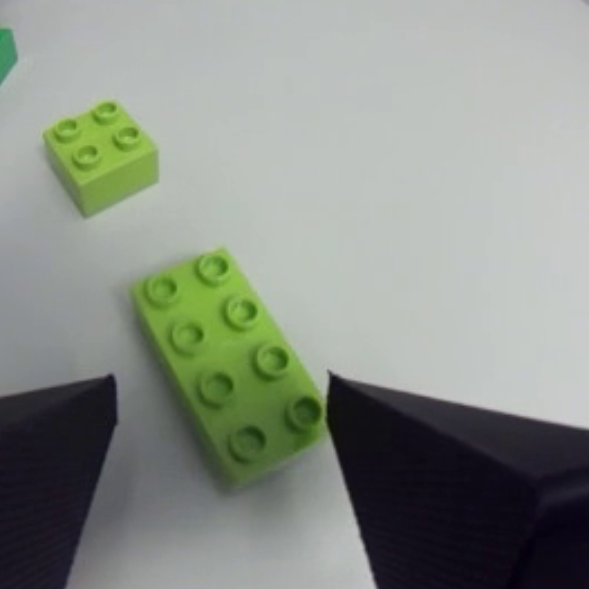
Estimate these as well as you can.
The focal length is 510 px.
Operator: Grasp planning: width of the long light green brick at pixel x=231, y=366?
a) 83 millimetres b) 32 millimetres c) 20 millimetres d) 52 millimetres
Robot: b
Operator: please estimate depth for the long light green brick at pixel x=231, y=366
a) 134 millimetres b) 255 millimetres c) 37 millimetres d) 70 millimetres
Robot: a
